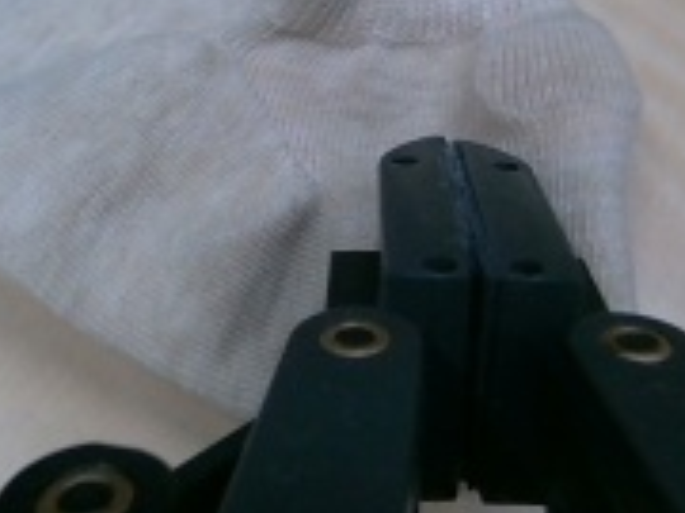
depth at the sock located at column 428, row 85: 106 millimeters.
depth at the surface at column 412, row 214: 83 millimeters.
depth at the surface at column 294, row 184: 97 millimeters.
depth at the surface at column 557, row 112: 100 millimeters.
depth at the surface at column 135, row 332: 90 millimeters.
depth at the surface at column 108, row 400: 90 millimeters.
